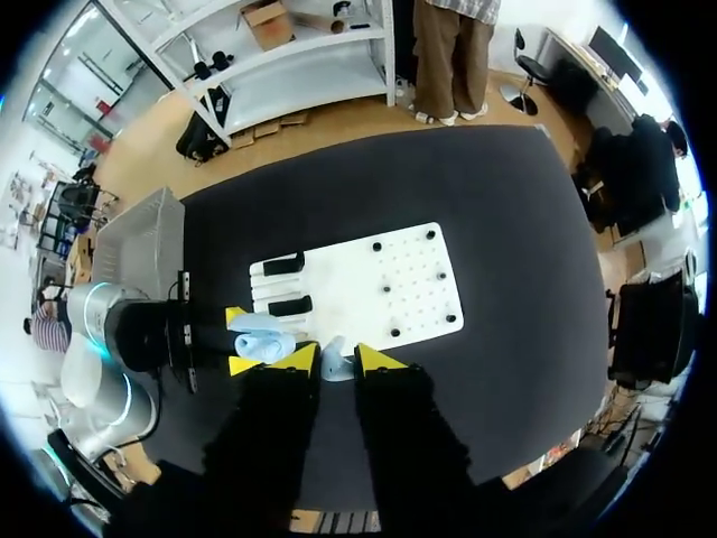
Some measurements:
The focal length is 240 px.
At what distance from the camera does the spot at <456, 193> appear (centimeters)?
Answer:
34.2 cm
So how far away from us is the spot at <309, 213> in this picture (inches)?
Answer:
14.4 in
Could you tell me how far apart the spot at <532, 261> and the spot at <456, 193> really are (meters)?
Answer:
0.175 m
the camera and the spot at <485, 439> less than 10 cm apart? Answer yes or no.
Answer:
No
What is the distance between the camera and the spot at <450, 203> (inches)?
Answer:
13.4 in
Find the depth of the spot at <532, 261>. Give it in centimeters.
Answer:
30.1 cm
